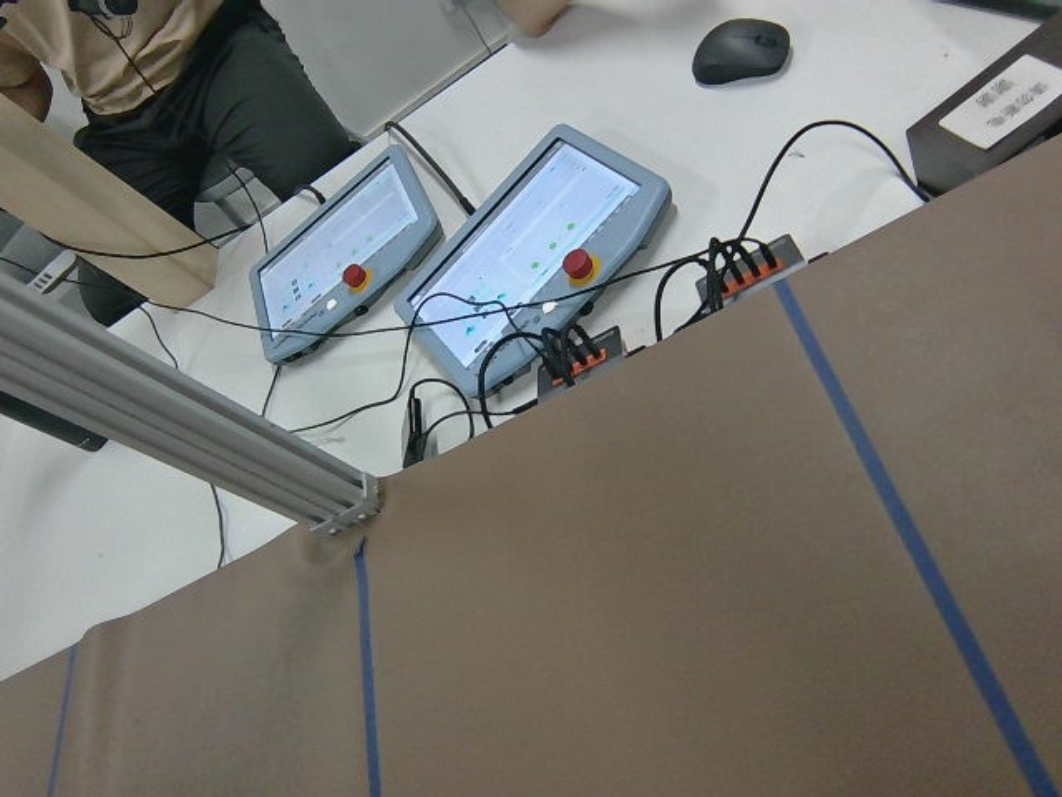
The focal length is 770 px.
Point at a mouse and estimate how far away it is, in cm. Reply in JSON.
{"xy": [742, 48], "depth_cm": 79.8}
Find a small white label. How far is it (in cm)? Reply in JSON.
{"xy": [1026, 87], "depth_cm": 56.1}
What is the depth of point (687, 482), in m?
0.522
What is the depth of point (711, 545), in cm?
49.4
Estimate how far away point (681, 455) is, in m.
0.535
